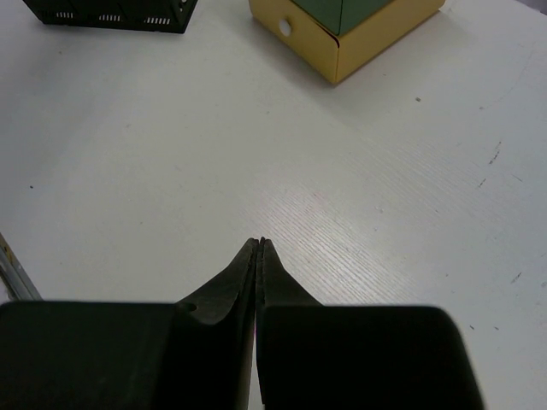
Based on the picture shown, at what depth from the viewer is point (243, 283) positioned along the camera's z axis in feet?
0.305

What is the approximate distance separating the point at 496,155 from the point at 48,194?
0.541m

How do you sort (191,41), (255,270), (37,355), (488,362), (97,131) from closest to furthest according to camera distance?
1. (37,355)
2. (255,270)
3. (488,362)
4. (97,131)
5. (191,41)

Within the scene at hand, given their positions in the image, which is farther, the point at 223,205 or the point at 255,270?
the point at 223,205

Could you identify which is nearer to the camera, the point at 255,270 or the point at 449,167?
the point at 255,270

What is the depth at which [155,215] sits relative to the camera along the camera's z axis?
1.289ft

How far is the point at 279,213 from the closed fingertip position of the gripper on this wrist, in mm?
228

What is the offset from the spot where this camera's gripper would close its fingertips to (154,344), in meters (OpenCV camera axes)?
(-0.005, -0.004, -0.118)

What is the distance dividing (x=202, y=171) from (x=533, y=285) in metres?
0.370

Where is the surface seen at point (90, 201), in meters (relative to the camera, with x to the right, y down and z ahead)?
(-0.227, -0.011, 0.410)

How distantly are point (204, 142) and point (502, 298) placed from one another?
36.7 centimetres

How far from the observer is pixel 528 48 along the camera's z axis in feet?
1.389

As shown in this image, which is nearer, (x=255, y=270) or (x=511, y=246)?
(x=255, y=270)

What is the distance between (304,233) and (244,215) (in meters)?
0.071

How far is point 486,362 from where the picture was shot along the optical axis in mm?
301

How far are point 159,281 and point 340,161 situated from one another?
0.244m

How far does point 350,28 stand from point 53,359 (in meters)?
0.405

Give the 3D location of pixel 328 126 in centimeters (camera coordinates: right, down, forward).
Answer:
(6.7, -10.2, 41.2)

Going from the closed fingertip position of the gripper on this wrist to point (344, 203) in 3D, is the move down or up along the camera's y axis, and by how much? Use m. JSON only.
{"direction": "up", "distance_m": 0.024}

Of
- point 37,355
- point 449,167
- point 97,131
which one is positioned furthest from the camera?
point 97,131

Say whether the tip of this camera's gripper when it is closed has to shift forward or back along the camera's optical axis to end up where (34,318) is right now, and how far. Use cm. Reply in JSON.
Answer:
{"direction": "back", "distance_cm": 11.7}

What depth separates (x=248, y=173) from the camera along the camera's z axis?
1.312ft

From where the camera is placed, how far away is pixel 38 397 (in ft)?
0.092

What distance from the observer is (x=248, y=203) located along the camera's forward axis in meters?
0.386

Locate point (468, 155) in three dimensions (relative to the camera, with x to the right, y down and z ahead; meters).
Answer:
(0.222, -0.063, 0.378)

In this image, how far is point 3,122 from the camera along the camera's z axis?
47.3 centimetres

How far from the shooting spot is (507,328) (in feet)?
1.016
